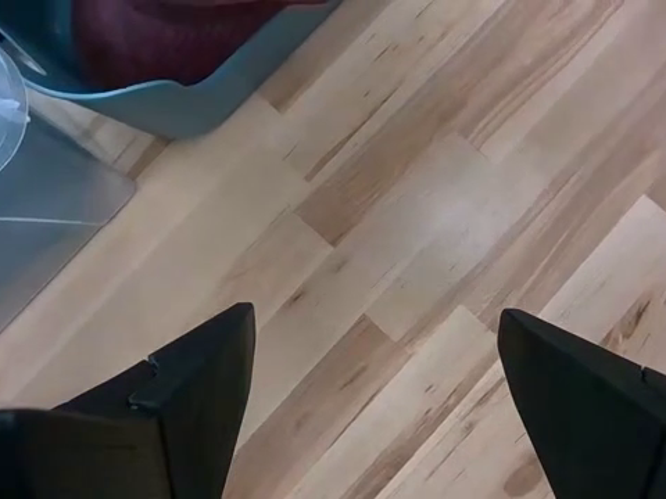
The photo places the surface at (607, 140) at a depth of 307 millimeters.
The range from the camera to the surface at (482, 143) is 310 millimeters.
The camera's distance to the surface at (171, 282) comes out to 308 millimeters.
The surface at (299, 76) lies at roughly 317 millimeters from the camera.
